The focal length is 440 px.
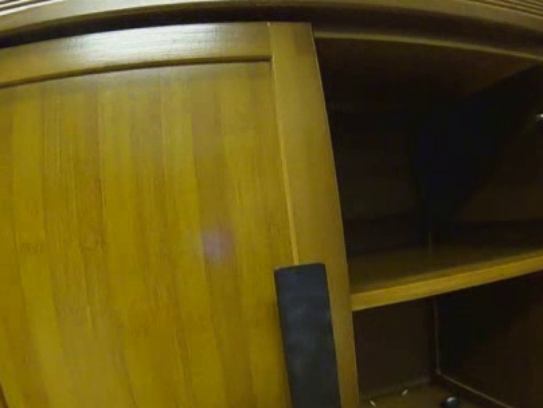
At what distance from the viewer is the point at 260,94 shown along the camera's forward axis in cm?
25.3

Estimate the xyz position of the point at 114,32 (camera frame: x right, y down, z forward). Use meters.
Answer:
(-0.097, -0.123, 0.237)

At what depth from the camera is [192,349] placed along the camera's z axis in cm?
22.9

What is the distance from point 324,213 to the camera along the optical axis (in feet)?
0.82

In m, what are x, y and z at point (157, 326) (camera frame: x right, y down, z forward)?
(-0.065, 0.077, 0.227)

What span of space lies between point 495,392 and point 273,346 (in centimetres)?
42.0

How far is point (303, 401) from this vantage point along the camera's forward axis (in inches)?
8.35

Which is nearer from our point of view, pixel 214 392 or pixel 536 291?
pixel 214 392

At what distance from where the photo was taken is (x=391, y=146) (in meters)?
0.63

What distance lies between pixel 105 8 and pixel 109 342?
0.23m

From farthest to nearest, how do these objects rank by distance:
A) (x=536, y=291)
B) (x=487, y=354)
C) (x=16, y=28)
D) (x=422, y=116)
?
(x=422, y=116) → (x=487, y=354) → (x=536, y=291) → (x=16, y=28)

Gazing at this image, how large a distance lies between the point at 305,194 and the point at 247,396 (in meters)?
0.14

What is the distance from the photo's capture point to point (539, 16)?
0.978ft

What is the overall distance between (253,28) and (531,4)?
261 millimetres

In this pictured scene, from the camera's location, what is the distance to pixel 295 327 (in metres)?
0.21

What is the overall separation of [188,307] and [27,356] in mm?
105

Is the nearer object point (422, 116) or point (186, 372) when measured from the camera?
point (186, 372)

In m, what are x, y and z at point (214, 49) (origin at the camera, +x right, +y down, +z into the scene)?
(-0.035, -0.109, 0.249)

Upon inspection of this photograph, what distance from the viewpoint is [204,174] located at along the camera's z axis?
24.2 cm

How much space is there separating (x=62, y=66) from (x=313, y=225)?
0.19m

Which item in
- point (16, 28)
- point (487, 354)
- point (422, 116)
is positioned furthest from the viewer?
point (422, 116)

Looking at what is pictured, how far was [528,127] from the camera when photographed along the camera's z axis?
0.39 meters
